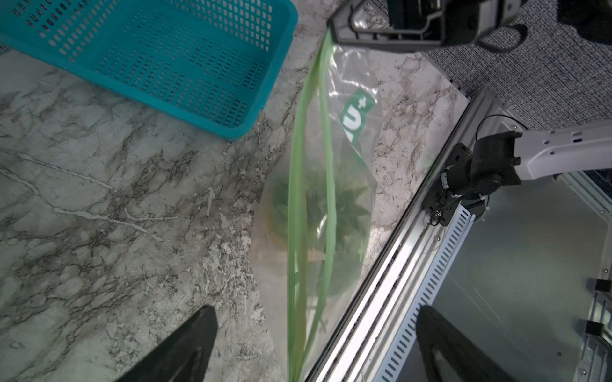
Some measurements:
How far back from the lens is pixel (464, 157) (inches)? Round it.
20 inches
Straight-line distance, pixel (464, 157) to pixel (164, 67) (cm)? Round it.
65 centimetres
